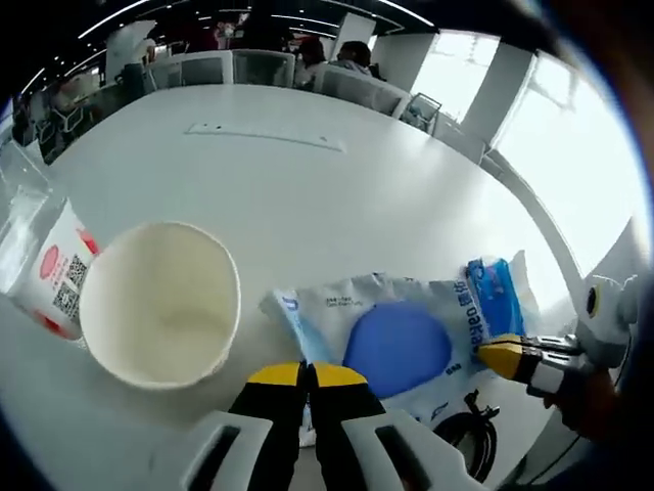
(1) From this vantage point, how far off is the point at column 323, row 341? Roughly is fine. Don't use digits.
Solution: Fifteen centimetres.
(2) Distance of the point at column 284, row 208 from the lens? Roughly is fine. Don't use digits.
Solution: Twenty-four centimetres.
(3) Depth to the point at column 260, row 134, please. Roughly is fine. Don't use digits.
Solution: Thirty-four centimetres.
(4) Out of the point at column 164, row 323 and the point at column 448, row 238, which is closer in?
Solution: The point at column 164, row 323.
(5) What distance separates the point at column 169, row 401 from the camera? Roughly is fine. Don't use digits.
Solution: Eleven centimetres.
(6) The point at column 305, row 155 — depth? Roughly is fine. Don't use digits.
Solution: Thirty-two centimetres.
